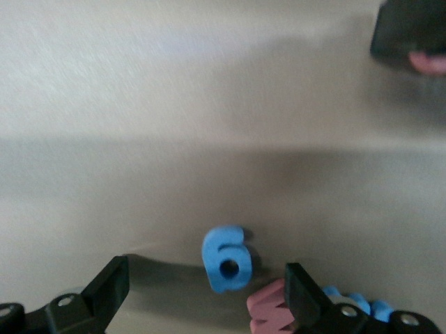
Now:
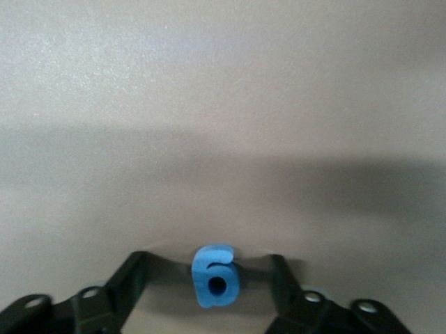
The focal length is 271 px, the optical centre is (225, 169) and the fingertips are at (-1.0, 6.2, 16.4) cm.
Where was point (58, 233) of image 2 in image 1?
[54, 240]
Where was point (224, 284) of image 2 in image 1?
[236, 266]
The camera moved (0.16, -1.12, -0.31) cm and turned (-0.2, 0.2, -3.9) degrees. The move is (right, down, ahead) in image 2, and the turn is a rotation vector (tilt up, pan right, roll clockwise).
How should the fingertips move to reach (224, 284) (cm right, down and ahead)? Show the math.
In image 1: (236, 266)
Lens distortion: small
Corrected for the turn = (236, 266) rotated by (0.2, -0.2, 3.9) degrees = (228, 265)
Shift in y = 265 - 284 = -19 px
Pixels from centre = 265 - 169 = 96 px
Depth = (focal length * move down - pixels from centre * move ahead) / shift = (271 * (-1.12) - 96 * (-0.31)) / (-19) = (-303.52 - (-29.76)) / (-19) = -273.76 / (-19) = 14.4 cm
Right of the camera = (x - centre x) * depth / focal length = (224 - 225) * 14.4 / 271 = -0.1 cm
Down from the camera = (y - centre y) * depth / focal length = (284 - 169) * 14.4 / 271 = 6.1 cm
Offset = (right, down, depth) - fingertips = (-0.1, 6.1, 14.4) - (-1.0, 6.2, 16.4) = (0.9, -0.1, -2.0) cm
Between the fingers? yes
